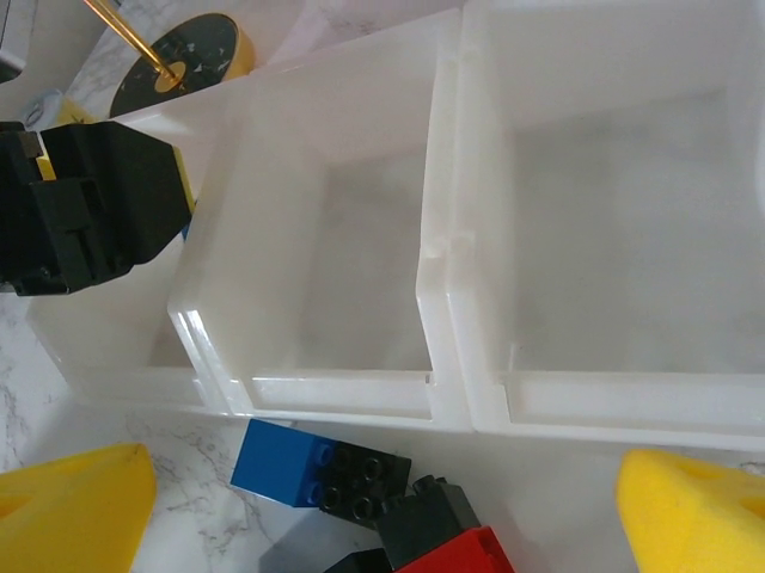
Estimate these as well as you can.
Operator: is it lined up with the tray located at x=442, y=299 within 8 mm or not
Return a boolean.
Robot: false
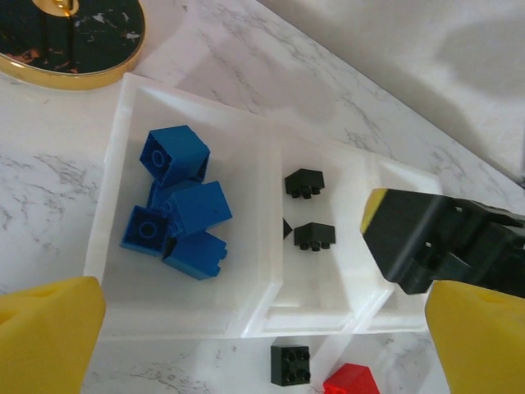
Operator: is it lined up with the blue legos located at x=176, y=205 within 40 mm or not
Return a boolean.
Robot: false
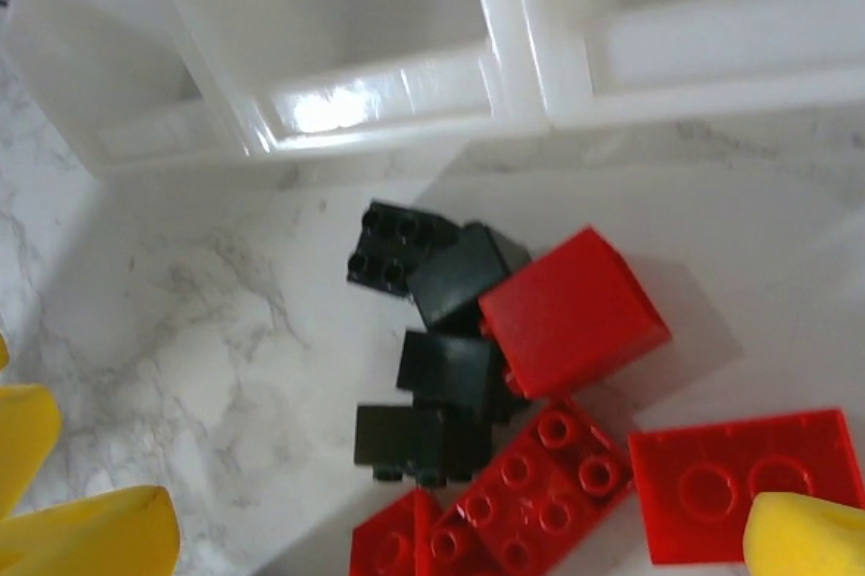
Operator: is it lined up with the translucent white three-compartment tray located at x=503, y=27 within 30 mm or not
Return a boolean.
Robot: false
